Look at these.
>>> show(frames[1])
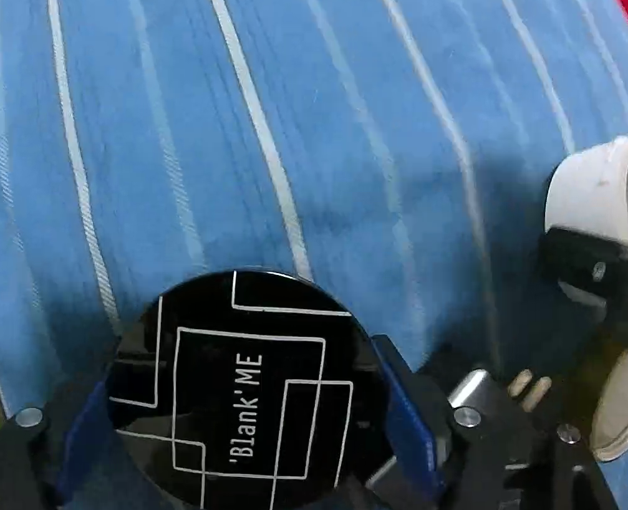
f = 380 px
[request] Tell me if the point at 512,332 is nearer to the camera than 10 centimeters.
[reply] No.
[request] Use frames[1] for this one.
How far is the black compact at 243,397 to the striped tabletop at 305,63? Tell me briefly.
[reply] Estimated: 10.9 centimeters.
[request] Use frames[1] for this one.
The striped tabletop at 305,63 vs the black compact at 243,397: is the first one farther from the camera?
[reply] Yes.
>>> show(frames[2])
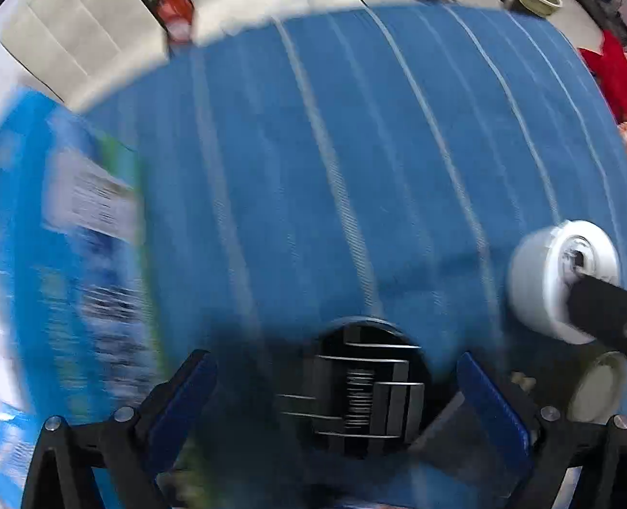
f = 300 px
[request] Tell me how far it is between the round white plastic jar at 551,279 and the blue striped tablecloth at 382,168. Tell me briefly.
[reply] Roughly 9.9 centimeters in a straight line.
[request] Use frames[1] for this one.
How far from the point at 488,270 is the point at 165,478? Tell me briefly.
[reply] Estimated: 12.7 centimeters.
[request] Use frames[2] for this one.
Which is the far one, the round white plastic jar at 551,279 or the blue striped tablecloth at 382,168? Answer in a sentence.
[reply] The blue striped tablecloth lies farther out.
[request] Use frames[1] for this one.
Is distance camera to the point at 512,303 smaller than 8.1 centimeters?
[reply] No.
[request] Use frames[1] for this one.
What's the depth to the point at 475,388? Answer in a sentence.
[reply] It's 10.8 centimeters away.
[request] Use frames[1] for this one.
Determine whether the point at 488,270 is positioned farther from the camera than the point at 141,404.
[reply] Yes.
